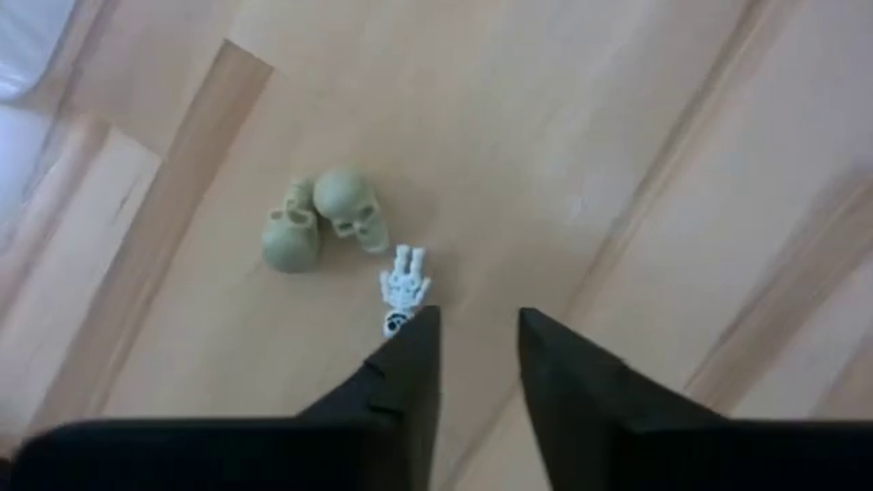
Sideways, where's the small tan-grey skull seen at (x=347, y=205) compared to the fingertips (cm)?
Answer: 4.2 cm to the left
The white skeleton, left of the hand or right of it?
Answer: left
How far forward is the small tan-grey skull seen at (x=347, y=205), measured from the fingertips along where the gripper points (cm)?
Answer: 5.1 cm
Along the tool's pointing axis, how far past the tip is the white skeleton (cm)?
Answer: 5.4 cm
